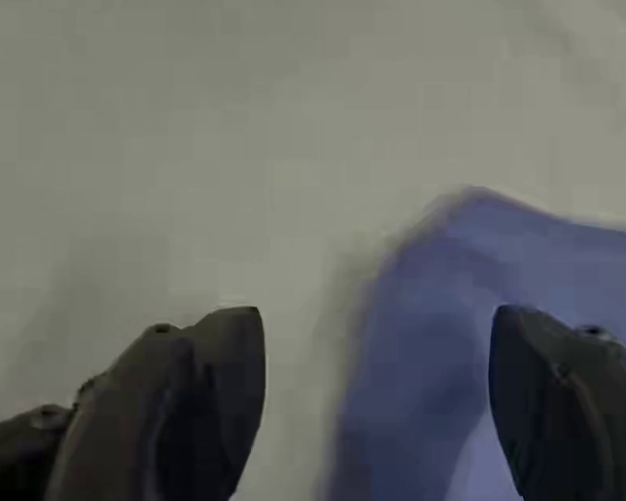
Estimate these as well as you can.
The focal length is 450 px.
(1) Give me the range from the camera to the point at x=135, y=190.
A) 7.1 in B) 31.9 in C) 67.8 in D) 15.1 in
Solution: A
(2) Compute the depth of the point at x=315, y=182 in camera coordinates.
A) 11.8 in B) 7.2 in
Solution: B
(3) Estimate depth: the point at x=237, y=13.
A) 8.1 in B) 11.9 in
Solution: A
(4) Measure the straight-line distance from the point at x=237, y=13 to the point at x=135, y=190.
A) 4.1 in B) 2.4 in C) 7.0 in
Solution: A
